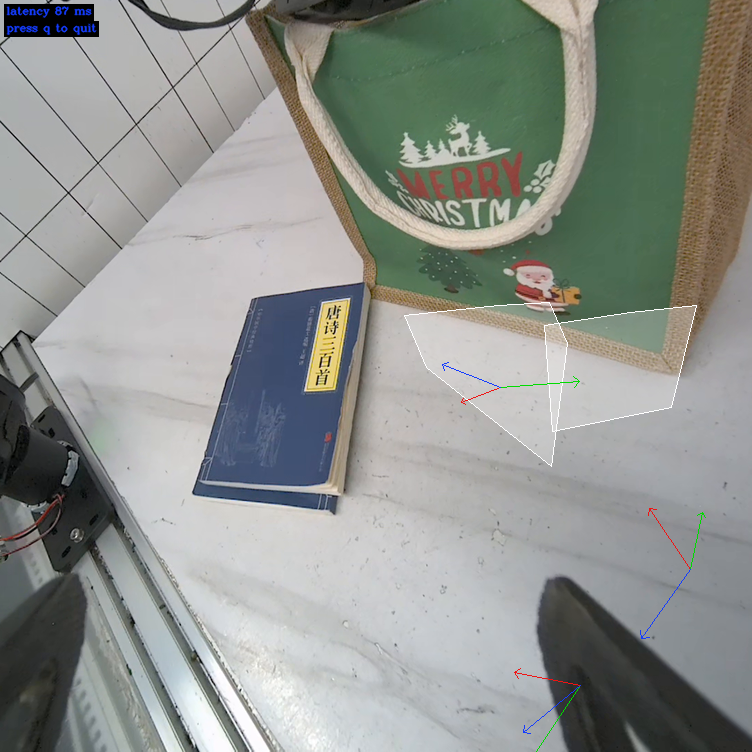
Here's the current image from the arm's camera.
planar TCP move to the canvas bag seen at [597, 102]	Right 5.3 inches / up 3.3 inches
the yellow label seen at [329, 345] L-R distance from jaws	Right 0.6 inches
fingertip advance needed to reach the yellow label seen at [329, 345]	12.0 inches
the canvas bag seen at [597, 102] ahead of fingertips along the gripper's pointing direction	7.0 inches
